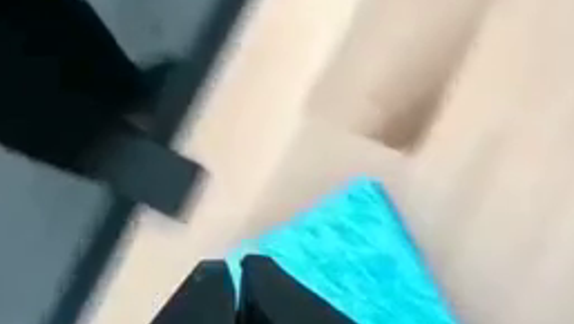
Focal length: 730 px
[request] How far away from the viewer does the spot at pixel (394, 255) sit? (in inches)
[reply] 9.6 in
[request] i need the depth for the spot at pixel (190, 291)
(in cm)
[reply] 9.2 cm
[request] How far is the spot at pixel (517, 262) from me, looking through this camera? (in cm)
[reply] 24.7 cm
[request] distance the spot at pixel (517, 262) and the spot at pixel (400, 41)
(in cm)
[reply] 9.1 cm
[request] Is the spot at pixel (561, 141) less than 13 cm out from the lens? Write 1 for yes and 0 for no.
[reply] 0
